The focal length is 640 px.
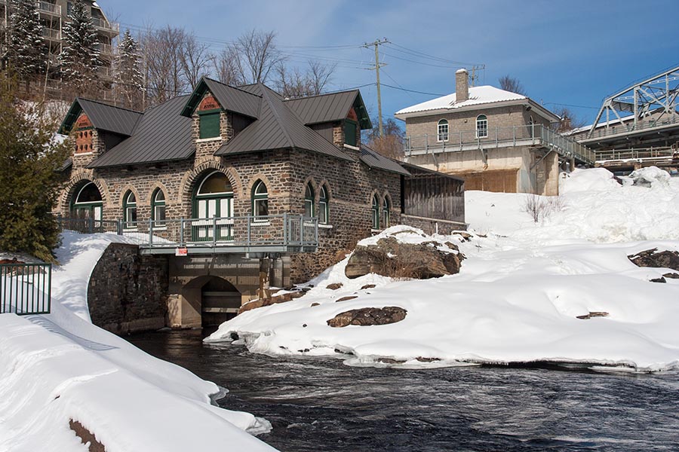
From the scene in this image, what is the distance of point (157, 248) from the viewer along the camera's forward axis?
920 inches

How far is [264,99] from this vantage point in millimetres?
27156

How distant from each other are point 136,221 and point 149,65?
3133 centimetres

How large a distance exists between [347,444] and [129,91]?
49.3m

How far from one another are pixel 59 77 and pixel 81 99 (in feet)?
99.3

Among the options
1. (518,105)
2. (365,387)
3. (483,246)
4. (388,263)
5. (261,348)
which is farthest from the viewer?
(518,105)

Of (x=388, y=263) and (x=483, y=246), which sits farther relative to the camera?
(x=483, y=246)

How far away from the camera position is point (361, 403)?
11.8 meters

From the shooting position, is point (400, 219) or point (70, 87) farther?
point (70, 87)

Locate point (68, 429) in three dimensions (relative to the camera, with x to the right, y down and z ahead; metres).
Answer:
(-2.89, 2.17, 6.85)

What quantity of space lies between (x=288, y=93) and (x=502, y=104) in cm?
1939

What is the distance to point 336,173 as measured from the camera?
87.1 ft

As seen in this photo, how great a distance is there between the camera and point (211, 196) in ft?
85.3

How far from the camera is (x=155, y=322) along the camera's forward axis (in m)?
25.0

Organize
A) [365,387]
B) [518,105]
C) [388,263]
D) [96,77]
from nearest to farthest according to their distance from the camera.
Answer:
[365,387], [388,263], [518,105], [96,77]

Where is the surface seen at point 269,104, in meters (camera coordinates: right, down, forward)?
(-2.90, -5.06, 26.69)

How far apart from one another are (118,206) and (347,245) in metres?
10.1

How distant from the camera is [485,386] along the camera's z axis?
13.0 meters

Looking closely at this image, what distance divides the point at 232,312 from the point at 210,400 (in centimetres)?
1470

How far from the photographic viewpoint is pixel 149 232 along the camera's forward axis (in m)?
24.2

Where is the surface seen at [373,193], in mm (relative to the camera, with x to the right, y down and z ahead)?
(1554, -1451, 29078)

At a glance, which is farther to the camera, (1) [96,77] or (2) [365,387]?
(1) [96,77]

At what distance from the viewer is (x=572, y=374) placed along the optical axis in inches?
563
